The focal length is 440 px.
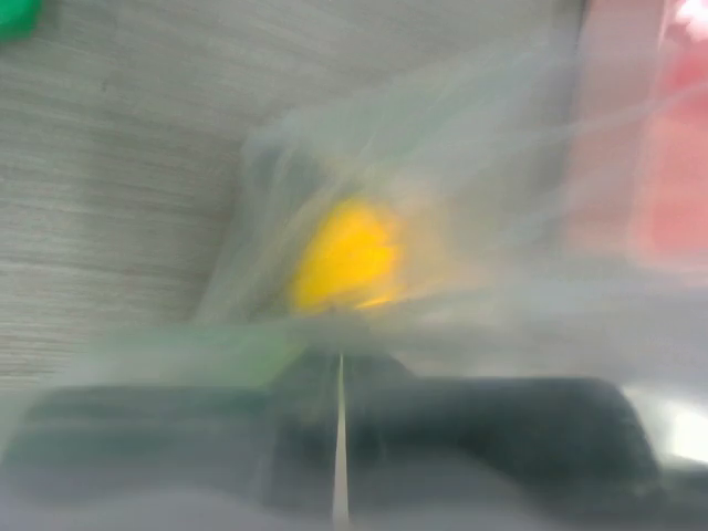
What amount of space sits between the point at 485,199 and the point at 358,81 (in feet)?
0.465

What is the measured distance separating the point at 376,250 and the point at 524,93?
7.49 inches

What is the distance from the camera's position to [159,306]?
27.4cm

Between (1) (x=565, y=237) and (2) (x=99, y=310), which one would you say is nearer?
(2) (x=99, y=310)

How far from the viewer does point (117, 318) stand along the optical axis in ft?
0.872

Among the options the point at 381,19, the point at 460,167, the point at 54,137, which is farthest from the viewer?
the point at 460,167

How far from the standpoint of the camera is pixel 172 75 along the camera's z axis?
261mm

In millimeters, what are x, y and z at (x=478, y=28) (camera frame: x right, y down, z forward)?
(98, -190, 340)

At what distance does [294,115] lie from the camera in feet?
0.961

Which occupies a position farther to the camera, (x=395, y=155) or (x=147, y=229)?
(x=395, y=155)

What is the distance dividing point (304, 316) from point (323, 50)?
0.185 meters

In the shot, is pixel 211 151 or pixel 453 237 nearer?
pixel 211 151

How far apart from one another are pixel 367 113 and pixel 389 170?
0.045 m

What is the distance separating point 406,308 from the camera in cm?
34.3

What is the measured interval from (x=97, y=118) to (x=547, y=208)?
0.344m

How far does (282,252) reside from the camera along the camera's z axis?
0.997 feet

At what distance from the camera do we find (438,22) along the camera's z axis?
0.326m

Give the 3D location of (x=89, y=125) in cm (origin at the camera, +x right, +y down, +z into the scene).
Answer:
(-15.4, -8.2, 24.8)

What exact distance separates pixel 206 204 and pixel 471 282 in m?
0.218

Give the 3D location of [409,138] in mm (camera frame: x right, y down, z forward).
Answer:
(42, -98, 331)

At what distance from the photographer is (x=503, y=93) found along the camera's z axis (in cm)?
35.7

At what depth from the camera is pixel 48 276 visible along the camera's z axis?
24.9cm

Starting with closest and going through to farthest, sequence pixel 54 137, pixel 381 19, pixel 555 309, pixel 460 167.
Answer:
pixel 54 137 < pixel 381 19 < pixel 460 167 < pixel 555 309
